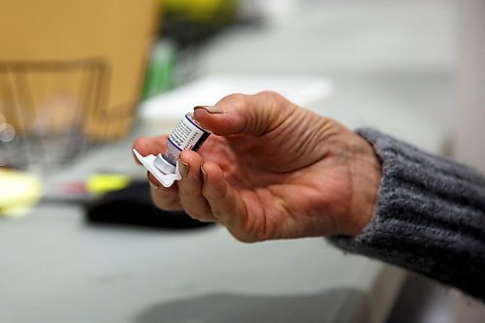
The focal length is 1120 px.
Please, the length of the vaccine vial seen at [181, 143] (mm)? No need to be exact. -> around 34 mm
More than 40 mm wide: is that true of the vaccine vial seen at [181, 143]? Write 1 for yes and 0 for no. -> 0
